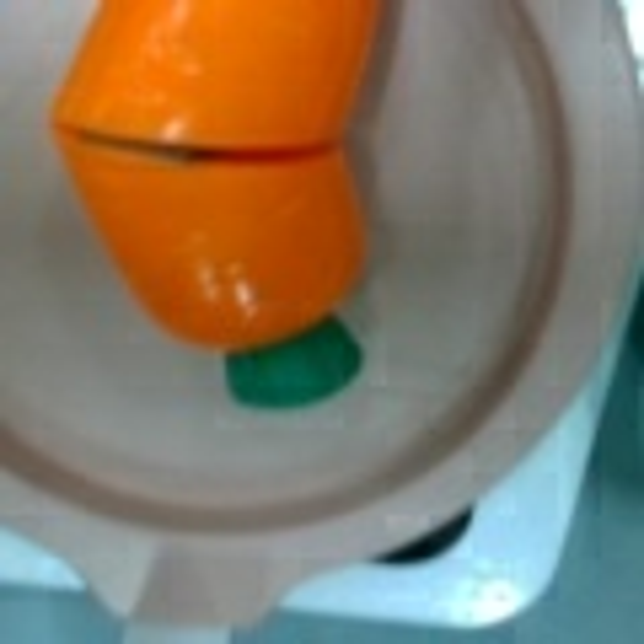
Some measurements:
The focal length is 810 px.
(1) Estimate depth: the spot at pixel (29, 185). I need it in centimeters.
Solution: 13.2
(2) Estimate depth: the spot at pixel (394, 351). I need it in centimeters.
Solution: 14.3
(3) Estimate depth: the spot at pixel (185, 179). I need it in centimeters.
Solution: 10.3
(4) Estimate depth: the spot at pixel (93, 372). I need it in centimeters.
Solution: 14.5
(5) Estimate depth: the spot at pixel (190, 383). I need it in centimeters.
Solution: 14.6
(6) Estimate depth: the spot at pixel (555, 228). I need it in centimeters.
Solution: 12.9
